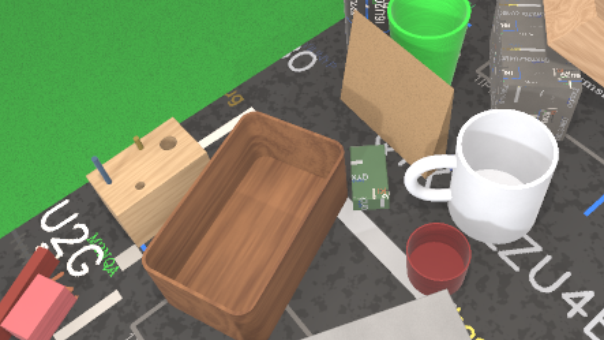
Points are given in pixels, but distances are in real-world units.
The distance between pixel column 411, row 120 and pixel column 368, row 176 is 5.7 centimetres.
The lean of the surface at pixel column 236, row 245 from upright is 90 deg.
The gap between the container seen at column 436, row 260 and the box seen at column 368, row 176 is 4.1 centimetres.
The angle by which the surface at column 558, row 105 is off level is 90 deg.
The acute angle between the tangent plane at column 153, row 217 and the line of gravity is 0 deg.
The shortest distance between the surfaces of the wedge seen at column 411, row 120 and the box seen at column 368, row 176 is 1.1 centimetres.
